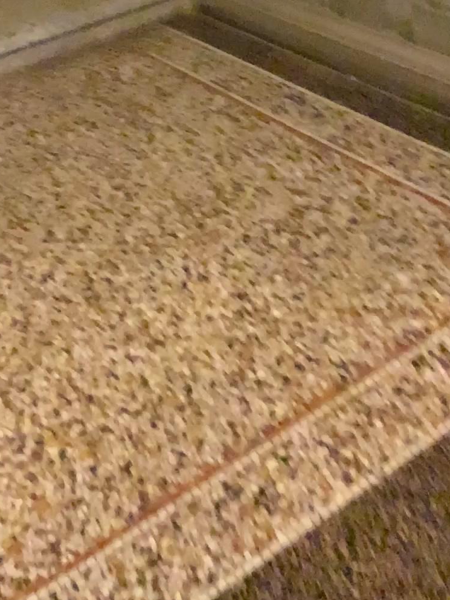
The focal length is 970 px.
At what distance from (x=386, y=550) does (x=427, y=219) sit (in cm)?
90

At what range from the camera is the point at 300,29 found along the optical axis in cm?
288

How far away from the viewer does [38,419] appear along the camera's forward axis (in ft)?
5.79

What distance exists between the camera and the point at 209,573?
1.48m

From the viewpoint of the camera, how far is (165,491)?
1.61 meters

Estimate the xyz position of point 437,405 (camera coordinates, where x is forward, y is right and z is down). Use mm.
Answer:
(1722, 368, 182)

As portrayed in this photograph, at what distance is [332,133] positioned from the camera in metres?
2.52

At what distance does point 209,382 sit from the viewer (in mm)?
1807

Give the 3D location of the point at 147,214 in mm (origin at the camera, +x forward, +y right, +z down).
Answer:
(2266, -184, -200)

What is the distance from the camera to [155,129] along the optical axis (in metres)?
2.61

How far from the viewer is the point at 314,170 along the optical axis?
2377 mm

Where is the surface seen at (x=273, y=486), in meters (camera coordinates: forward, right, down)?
(1.60, 0.08, 0.30)

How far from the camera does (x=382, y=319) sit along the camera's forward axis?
1915 mm
